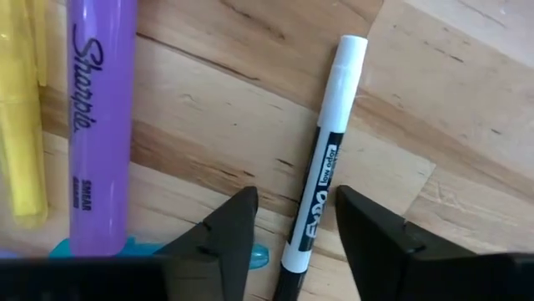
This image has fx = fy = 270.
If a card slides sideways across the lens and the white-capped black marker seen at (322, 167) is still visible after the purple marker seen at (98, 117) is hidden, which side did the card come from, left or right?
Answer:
left
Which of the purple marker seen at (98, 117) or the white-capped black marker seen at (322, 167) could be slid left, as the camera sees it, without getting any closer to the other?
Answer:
the purple marker
